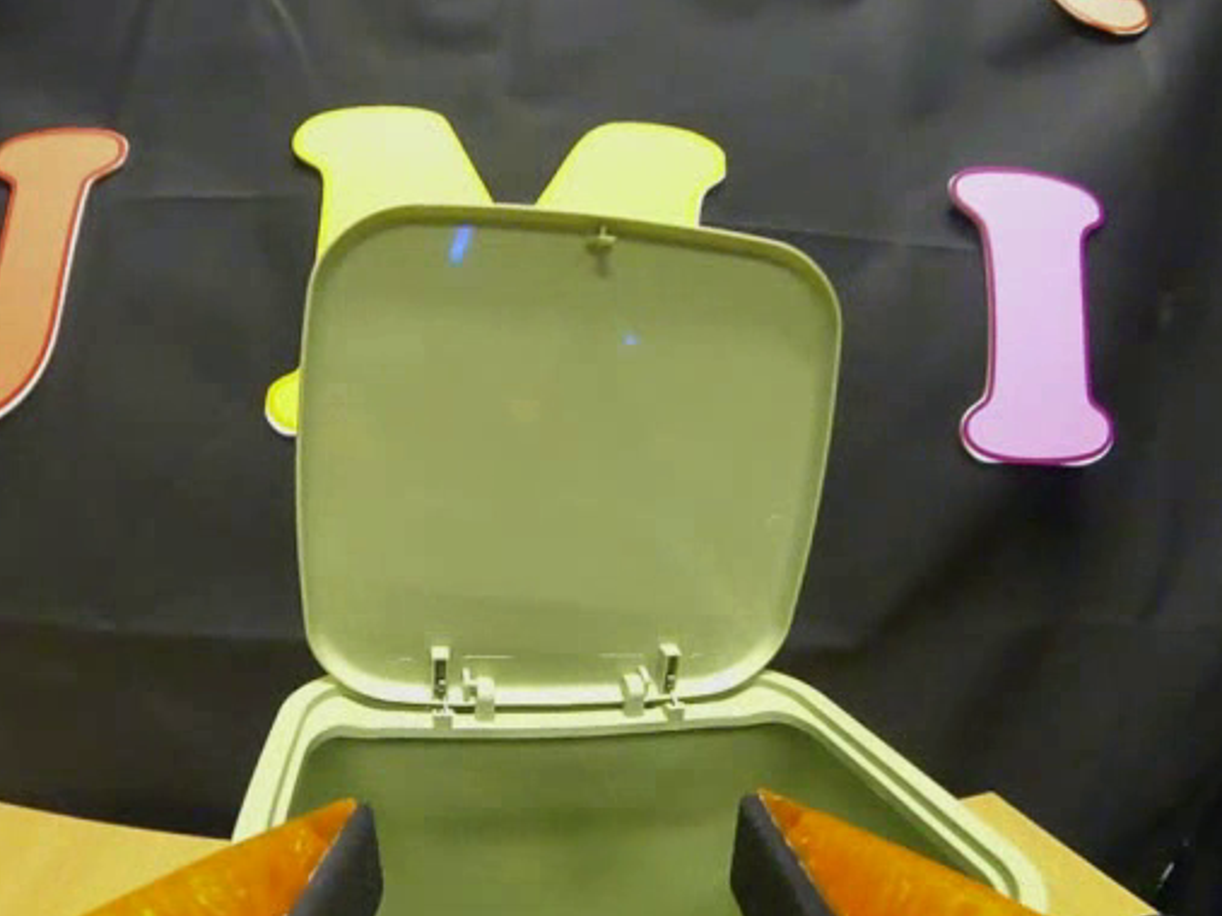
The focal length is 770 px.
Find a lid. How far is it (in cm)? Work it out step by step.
Location: (562, 362)
Endpoints: (299, 444), (819, 476)
Apparent span = sqrt((819 - 299)^2 + (476 - 444)^2) = 521 px
Physical span ≈ 17.7 cm
Depth = focal length * physical span / apparent span = 770 * 17.7 / 521 = 26.2 cm
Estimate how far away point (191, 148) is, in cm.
48.1
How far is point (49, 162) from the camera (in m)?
0.45
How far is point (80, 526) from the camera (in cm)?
48.6
